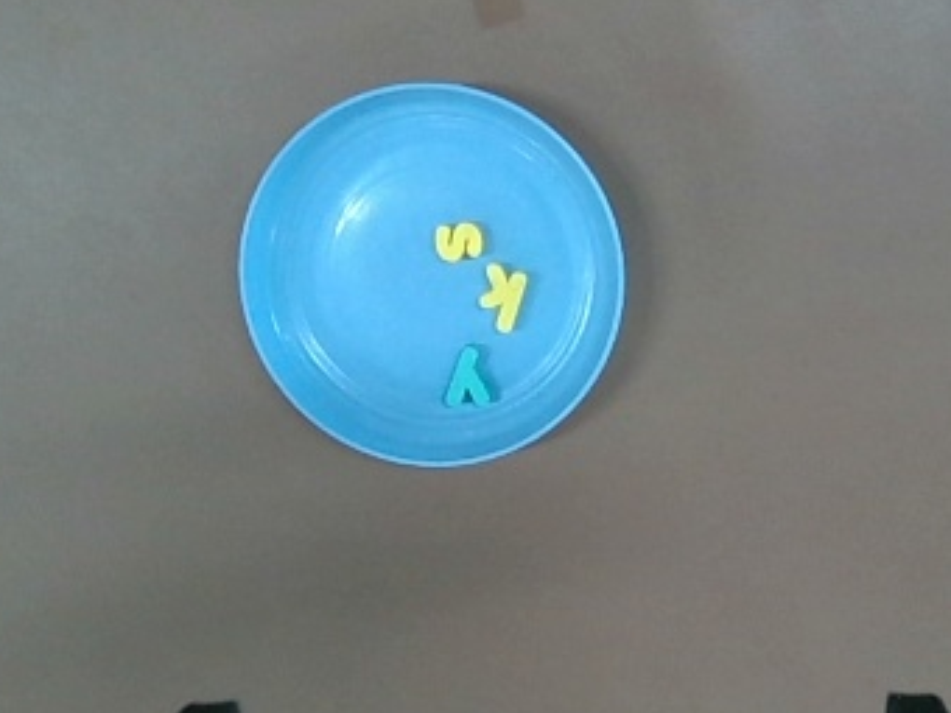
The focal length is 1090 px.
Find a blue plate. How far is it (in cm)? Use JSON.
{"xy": [365, 283], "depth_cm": 57.4}
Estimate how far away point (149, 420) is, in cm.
59.4
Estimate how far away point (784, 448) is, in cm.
59.0
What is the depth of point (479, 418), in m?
0.579
